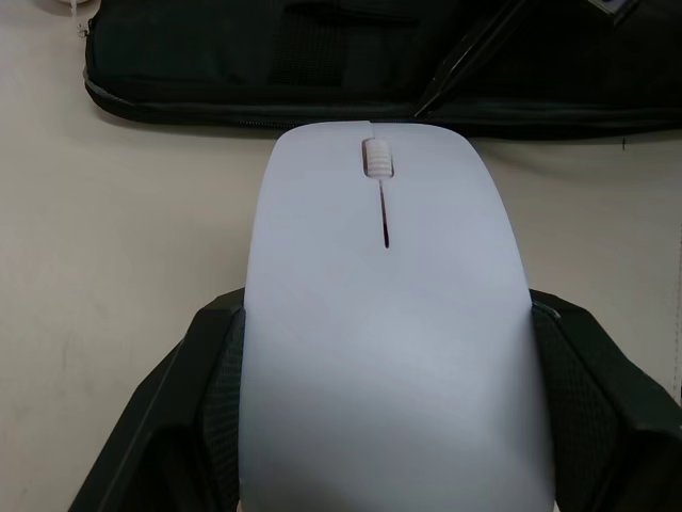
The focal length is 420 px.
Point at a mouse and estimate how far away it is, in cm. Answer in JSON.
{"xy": [394, 395], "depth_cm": 6.9}
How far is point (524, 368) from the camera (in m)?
0.07
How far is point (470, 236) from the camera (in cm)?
8.7
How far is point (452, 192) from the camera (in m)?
0.09
